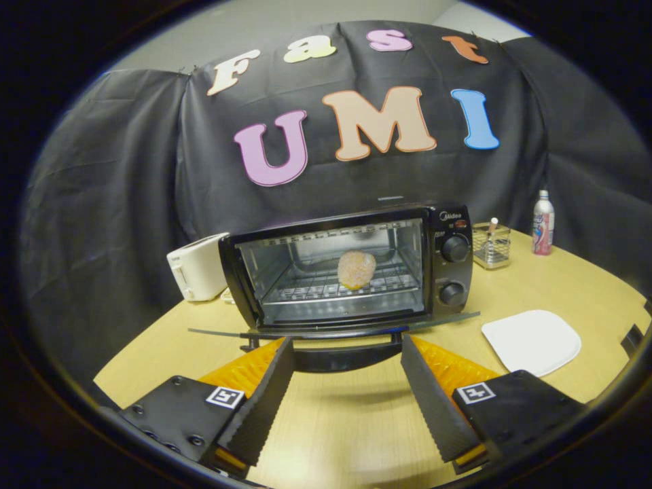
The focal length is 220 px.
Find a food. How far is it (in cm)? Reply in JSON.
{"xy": [356, 269], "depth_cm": 32.1}
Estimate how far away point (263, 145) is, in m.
0.699
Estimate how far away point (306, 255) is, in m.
0.504
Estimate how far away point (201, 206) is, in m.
0.782
